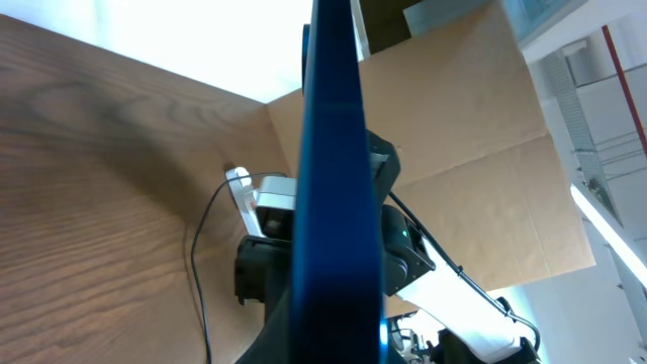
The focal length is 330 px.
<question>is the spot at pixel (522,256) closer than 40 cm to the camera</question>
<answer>No</answer>
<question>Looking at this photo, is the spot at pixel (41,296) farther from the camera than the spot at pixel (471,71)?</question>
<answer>No</answer>
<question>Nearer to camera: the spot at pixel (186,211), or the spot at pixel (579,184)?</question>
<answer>The spot at pixel (186,211)</answer>
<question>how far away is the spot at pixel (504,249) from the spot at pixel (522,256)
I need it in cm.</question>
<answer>5.3 cm</answer>
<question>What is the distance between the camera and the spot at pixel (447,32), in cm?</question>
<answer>95.3 cm</answer>
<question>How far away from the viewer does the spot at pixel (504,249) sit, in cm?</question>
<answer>99.2 cm</answer>
